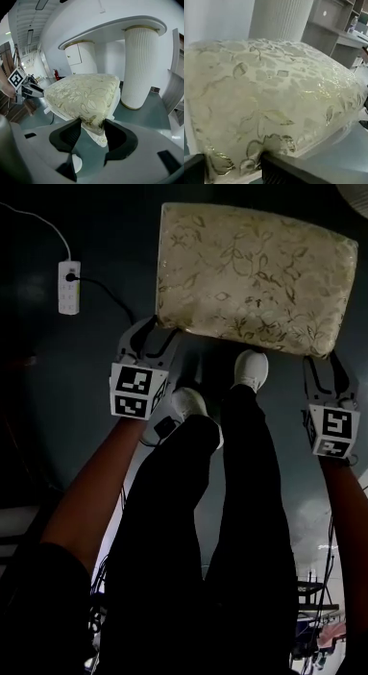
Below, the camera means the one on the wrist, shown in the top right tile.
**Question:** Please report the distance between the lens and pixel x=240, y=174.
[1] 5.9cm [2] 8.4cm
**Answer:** [2]

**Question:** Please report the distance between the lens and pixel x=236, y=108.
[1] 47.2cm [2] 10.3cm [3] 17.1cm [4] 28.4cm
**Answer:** [2]

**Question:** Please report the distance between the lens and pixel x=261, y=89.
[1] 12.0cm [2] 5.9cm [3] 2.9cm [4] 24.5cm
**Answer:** [1]

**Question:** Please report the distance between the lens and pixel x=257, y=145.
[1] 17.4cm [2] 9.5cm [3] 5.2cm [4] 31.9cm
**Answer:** [2]

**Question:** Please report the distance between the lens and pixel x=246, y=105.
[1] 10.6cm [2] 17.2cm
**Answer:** [1]

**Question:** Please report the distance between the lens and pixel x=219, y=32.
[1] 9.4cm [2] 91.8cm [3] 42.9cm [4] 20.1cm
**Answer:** [2]

